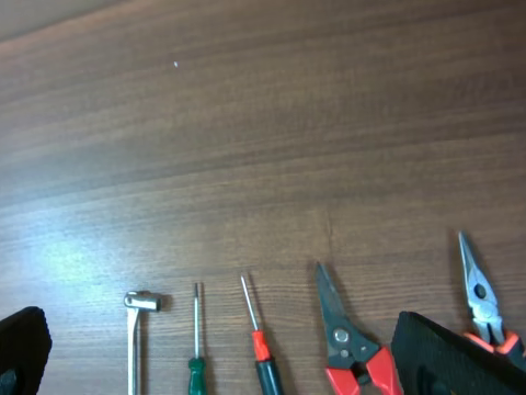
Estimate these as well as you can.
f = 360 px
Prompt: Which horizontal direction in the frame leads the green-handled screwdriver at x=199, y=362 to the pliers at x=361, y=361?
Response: right

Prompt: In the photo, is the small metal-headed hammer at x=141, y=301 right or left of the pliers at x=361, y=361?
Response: left

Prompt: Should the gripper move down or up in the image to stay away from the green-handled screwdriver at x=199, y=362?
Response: up

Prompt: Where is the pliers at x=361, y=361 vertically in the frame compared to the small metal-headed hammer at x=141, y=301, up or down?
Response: down

